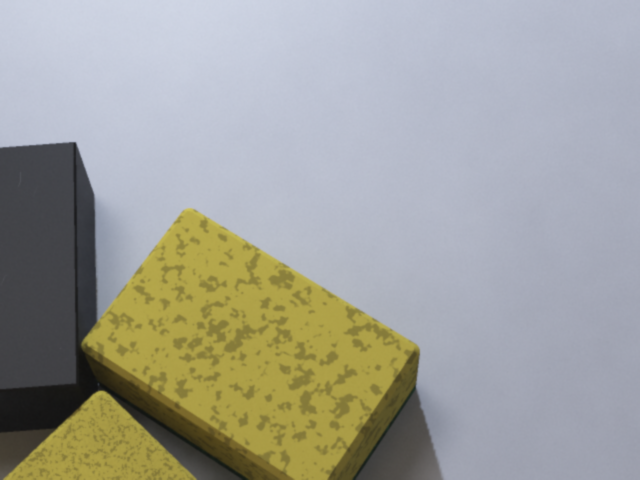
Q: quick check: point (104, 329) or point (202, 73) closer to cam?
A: point (104, 329)
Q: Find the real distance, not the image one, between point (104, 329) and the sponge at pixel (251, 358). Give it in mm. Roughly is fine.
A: 50
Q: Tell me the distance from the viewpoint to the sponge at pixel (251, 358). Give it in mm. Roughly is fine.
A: 509
